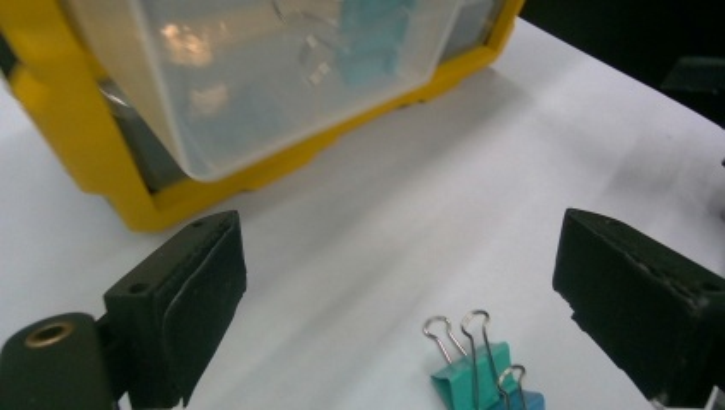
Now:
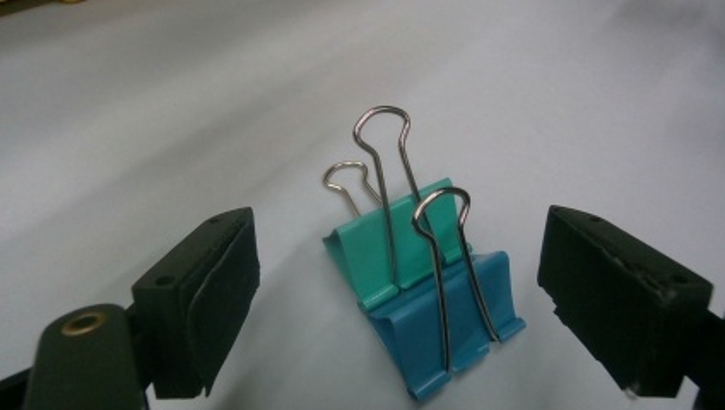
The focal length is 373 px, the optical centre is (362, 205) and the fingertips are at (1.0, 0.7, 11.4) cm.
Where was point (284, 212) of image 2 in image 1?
[402, 352]
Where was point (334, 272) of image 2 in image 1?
[436, 397]
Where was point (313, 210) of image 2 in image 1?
[420, 352]
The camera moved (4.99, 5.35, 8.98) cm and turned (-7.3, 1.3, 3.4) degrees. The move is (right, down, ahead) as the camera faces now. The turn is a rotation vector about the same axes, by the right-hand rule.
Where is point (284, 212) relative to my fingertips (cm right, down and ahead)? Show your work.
Same point in image 1: (402, 352)
Lens distortion: small
Without the rotation = (402, 352) rotated by (7.3, -1.3, -3.4) degrees = (399, 297)
Parallax in x = 399 − 284 = 115 px
Pixels from centre = 399 − 362 = 37 px
Depth = (focal length × move right − pixels from centre × move ahead) ÷ parallax = (373 × 4.99 − 37 × 8.98) ÷ 115 = (1861.27 − 332.26) ÷ 115 = 1529.01 ÷ 115 = 13.3 cm
Right of the camera = (x − centre x) × depth ÷ focal length = (284 − 362) × 13.3 ÷ 373 = -2.8 cm
Down from the camera = (y − centre y) × depth ÷ focal length = (212 − 205) × 13.3 ÷ 373 = 0.2 cm
From the fingertips = (right, down, depth) − fingertips = (-2.8, 0.2, 13.3) − (1.0, 0.7, 11.4) = (-3.8, -0.5, 1.9) cm
Is that point where the fingertips would close? no
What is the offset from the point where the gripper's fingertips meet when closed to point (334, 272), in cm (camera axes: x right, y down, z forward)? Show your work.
Same point in image 1: (436, 397)
Lens distortion: small
Without the rotation = (436, 397) rotated by (7.3, -1.3, -3.4) degrees = (433, 336)
Parallax in x = 433 − 334 = 99 px
Pixels from centre = 433 − 362 = 71 px
Depth = (focal length × move right − pixels from centre × move ahead) ÷ parallax = (373 × 4.99 − 71 × 8.98) ÷ 99 = (1861.27 − 637.58) ÷ 99 = 1223.69 ÷ 99 = 12.4 cm
Right of the camera = (x − centre x) × depth ÷ focal length = (334 − 362) × 12.4 ÷ 373 = -0.9 cm
Down from the camera = (y − centre y) × depth ÷ focal length = (272 − 205) × 12.4 ÷ 373 = 2.2 cm
From the fingertips = (right, down, depth) − fingertips = (-0.9, 2.2, 12.4) − (1.0, 0.7, 11.4) = (-1.9, 1.5, 1.0) cm
Is that point where the fingertips would close? maybe
